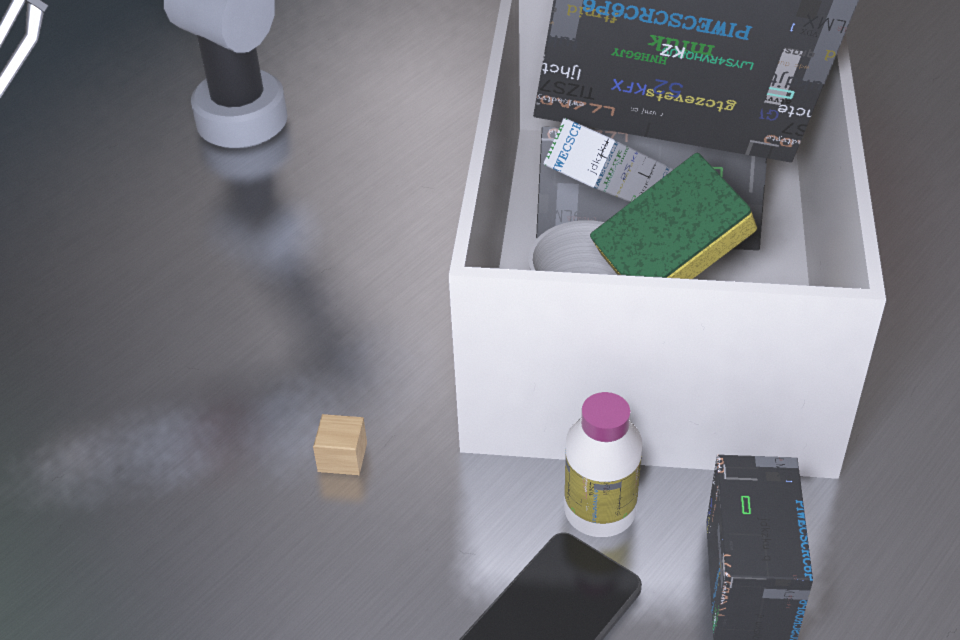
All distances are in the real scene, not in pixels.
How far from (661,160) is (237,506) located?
1.364 ft

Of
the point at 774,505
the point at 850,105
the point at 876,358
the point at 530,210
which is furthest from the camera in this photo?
the point at 530,210

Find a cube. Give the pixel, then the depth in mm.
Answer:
(340, 444), 885 mm

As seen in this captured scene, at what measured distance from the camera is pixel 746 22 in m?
0.863

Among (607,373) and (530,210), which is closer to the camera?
(607,373)

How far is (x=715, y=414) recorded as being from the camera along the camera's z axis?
2.812ft

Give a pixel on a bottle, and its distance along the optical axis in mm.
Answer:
(602, 467), 811 mm

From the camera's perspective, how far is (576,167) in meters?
0.908

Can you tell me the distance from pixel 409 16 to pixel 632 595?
709 mm

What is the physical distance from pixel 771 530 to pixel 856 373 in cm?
11.8

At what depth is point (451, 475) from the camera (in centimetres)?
90.1

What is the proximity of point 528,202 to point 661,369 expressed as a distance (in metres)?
0.307

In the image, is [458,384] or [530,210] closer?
[458,384]

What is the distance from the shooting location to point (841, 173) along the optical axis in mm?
900

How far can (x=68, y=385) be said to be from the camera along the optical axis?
97.1 centimetres

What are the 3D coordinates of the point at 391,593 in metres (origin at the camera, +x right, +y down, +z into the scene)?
(-0.057, 0.175, 0.835)

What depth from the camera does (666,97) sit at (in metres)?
0.924

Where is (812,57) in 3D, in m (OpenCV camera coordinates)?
(0.223, -0.176, 0.877)

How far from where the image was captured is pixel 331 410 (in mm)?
946
